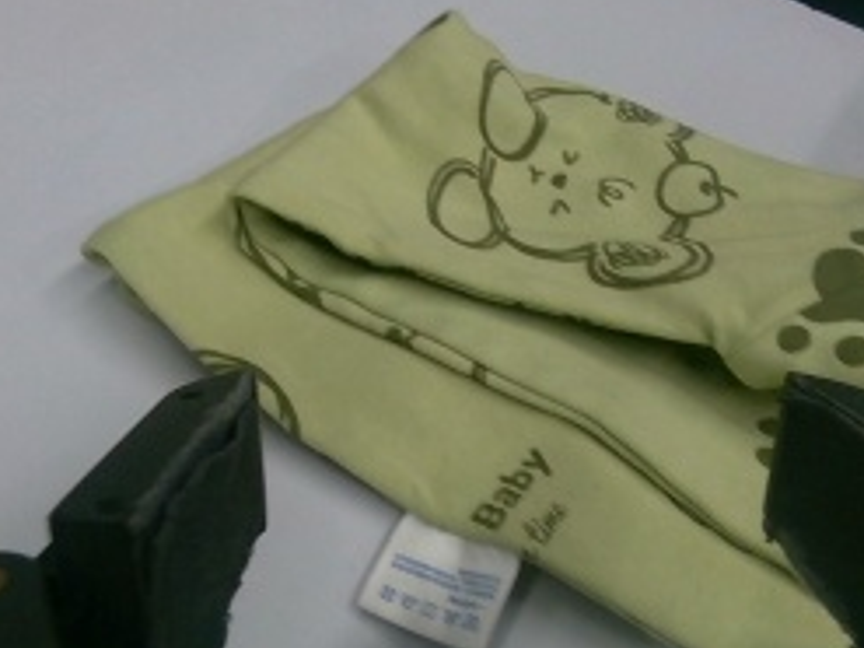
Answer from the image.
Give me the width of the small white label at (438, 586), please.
1.0 inches.
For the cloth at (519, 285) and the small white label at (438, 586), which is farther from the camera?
The cloth.
